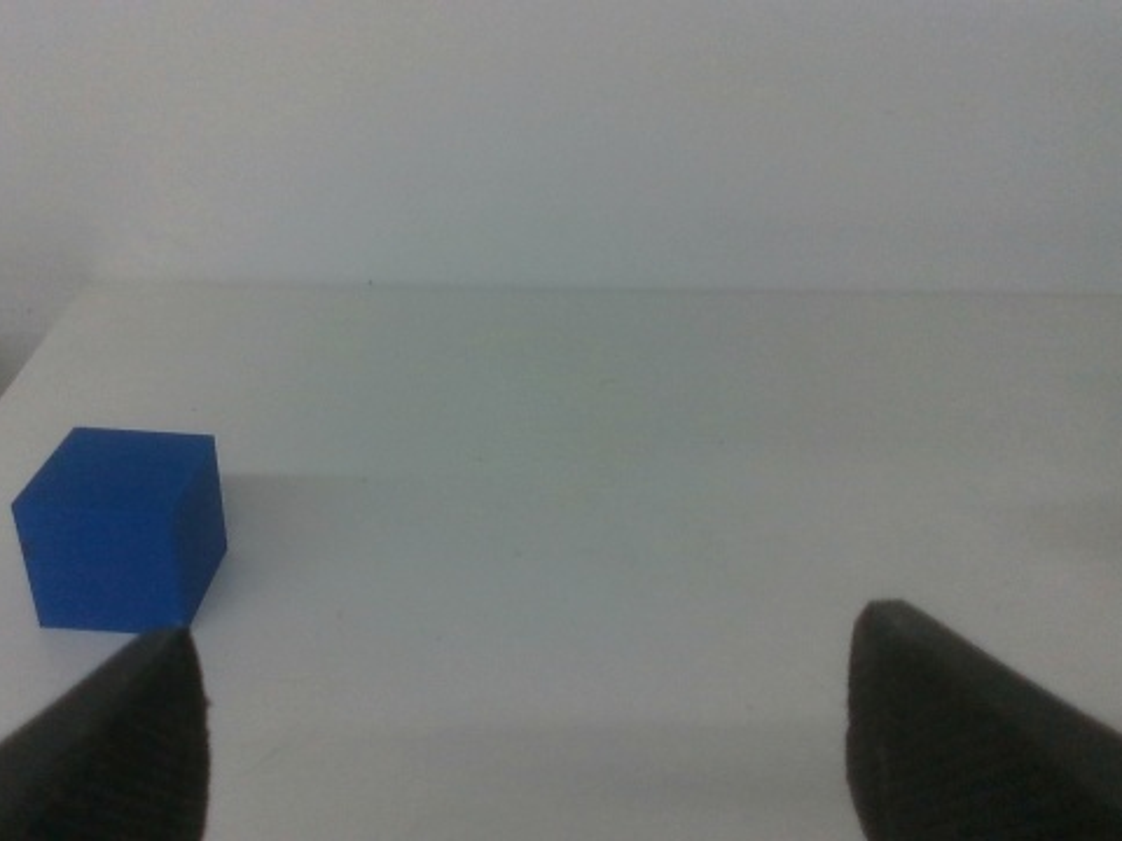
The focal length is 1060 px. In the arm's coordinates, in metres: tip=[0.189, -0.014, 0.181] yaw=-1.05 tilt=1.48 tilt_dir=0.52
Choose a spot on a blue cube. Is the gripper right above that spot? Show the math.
Blue cube: at (125, 531)
Spot straight below the gripper: below the image
Gap right in the image ≈ -0.122 m
Gap up in the image ≈ 0.200 m
Image right, in the arm's axes = (cos(yaw), sin(yaw)) = (cos(-1.05), sin(-1.05)) = (0.498, -0.867)
Image up, in the arm's axes = (-sin(yaw), cos(yaw)) = (0.867, 0.498)
Move = gap right × image right + gap up × image up = -0.122 × (0.498, -0.867) + 0.200 × (0.867, 0.498) = (0.113, 0.205) m
New position = tip + move = (0.189, -0.014) + (0.113, 0.205) = (0.302, 0.191) m
Length of the move = √(0.113² + 0.205²) = 0.234 m
Lined up (within 0.02 m)? 0.234 ≥ 0.02, so no
